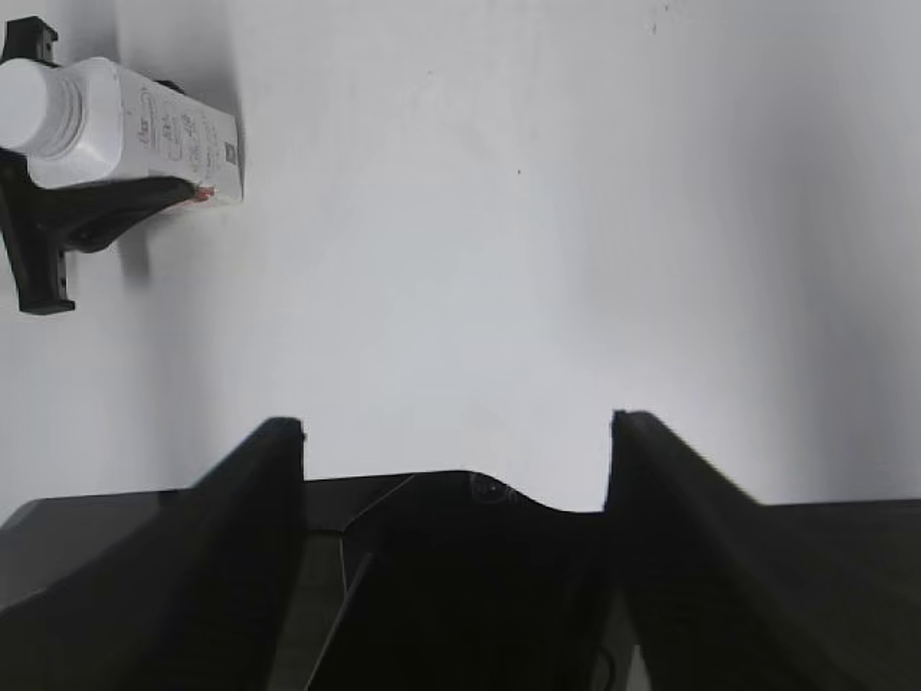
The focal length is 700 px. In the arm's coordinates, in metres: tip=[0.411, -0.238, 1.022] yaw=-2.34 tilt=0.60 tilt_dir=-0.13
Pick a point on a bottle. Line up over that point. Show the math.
Bottle: pixel (137, 130)
Where the gripper would land: (636, 386)
Gap right in the image ≈ -0.232 m
Gap up in the image ≈ 0.130 m
Image right, in the arm's axes = (cos(yaw), sin(yaw)) = (cos(-2.34), sin(-2.34)) = (-0.696, -0.718)
Image up, in the arm's axes = (-sin(yaw), cos(yaw)) = (0.718, -0.696)
Move = gap right × image right + gap up × image up = -0.232 × (-0.696, -0.718) + 0.130 × (0.718, -0.696) = (0.255, 0.076) m
Goal = tip + move = (0.411, -0.238) + (0.255, 0.076) = (0.666, -0.162) m
Distance to move = √(0.255² + 0.076²) = 0.266 m
Lined up to begin with (within 0.02 m)? 0.266 ≥ 0.02, so no
